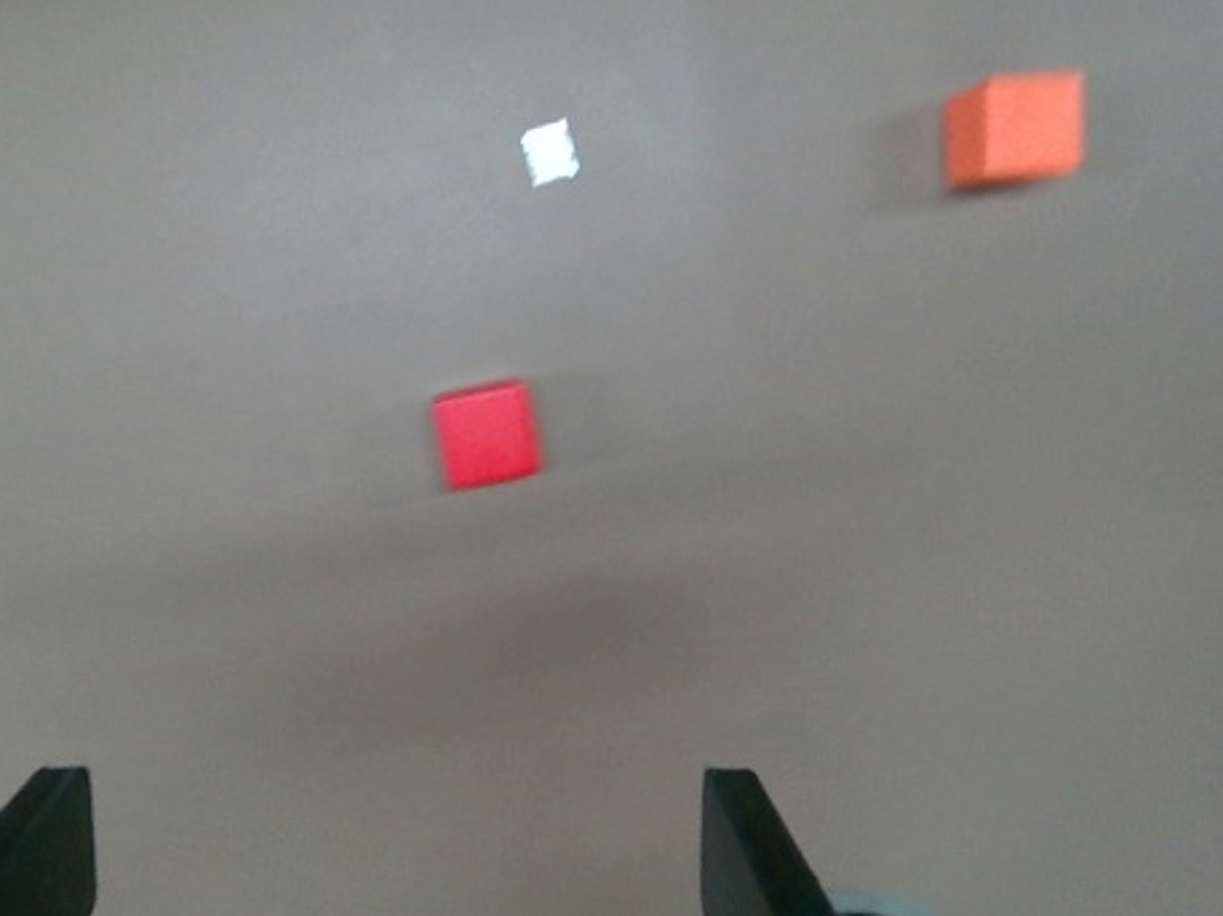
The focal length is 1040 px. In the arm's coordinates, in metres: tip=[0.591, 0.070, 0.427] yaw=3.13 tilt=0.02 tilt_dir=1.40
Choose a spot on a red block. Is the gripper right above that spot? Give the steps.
Red block: pixel (484, 431)
Going straight down, the gripper lands at: (449, 437)
Offset right in the picture ≈ 0.019 m
Offset up in the picture ≈ 0.003 m
Picture right, in the arm's axes = (cos(yaw), sin(yaw)) = (cos(3.13), sin(3.13)) = (-1.000, 0.012)
Picture up, in the arm's axes = (-sin(yaw), cos(yaw)) = (-0.012, -1.000)
Move = offset right × picture right + offset up × picture up = 0.019 × (-1.000, 0.012) + 0.003 × (-0.012, -1.000) = (-0.019, -0.003) m
New position = tip + move = (0.591, 0.070) + (-0.019, -0.003) = (0.572, 0.067) m
Length of the move = √((-0.019)² + (-0.003)²) = 0.019 m
Lined up (within 0.02 m)? 0.019 < 0.02, so yes
